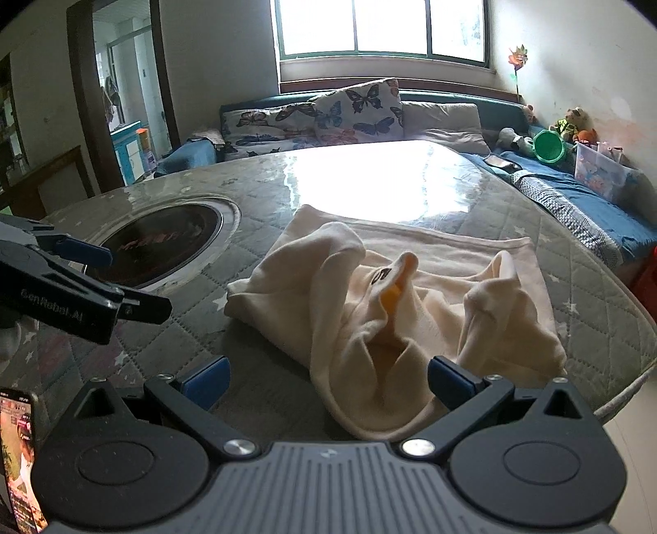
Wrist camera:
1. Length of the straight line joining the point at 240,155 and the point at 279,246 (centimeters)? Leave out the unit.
149.7
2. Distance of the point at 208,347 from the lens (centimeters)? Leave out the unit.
22.8
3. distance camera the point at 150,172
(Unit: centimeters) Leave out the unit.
309.9
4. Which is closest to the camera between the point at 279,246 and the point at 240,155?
point at 279,246
